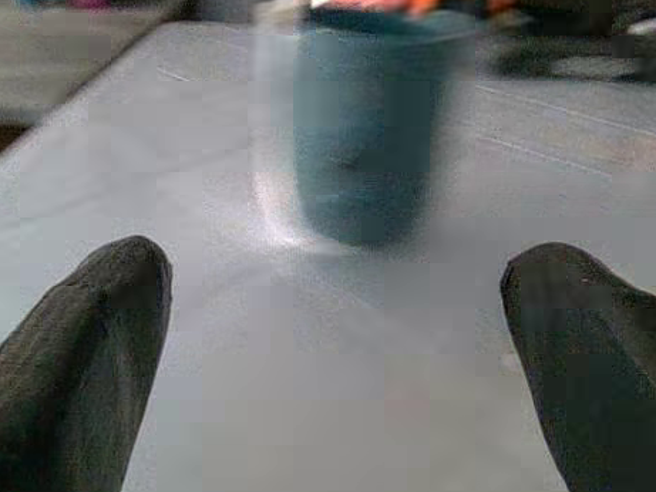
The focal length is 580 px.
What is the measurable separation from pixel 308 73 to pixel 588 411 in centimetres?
15.0

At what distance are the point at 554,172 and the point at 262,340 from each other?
201 mm

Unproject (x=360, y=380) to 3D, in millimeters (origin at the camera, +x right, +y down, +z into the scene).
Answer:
(9, 39, 168)

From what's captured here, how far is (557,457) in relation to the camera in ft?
0.288

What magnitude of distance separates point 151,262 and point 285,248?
0.455 feet

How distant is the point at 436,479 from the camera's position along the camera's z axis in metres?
0.136

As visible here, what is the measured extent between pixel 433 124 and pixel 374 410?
10.7 cm

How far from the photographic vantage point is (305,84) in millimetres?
200

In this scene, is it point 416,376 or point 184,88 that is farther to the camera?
point 184,88

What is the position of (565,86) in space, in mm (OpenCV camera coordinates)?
(182, -124, 449)

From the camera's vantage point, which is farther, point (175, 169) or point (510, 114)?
point (510, 114)

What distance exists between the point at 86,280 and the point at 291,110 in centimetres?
14.5

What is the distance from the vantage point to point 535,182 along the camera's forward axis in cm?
29.5

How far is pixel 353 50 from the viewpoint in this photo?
18.6 cm

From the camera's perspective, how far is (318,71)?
0.195 metres

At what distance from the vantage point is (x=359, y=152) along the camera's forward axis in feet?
0.682

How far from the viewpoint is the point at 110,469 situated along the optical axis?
7.4 cm

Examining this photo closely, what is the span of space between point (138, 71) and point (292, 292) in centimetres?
33.1

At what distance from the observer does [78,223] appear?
0.238 metres

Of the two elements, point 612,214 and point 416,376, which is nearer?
point 416,376

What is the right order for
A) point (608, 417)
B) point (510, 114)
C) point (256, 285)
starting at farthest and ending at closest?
1. point (510, 114)
2. point (256, 285)
3. point (608, 417)

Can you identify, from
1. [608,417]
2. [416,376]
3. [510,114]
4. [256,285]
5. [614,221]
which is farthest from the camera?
[510,114]

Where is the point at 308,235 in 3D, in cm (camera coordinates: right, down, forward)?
(-0.9, -0.5, 23.8)
